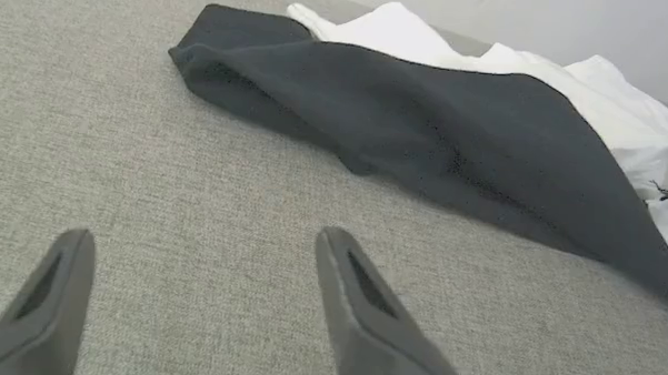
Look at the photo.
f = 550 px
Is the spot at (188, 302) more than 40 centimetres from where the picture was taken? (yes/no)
No.
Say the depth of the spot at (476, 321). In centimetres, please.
23.1 centimetres.
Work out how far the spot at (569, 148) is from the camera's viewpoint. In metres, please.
0.265 metres.
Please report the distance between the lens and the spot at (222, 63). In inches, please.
9.4 inches.
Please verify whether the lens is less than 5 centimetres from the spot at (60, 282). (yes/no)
No.
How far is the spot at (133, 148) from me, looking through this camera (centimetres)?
22.3 centimetres.
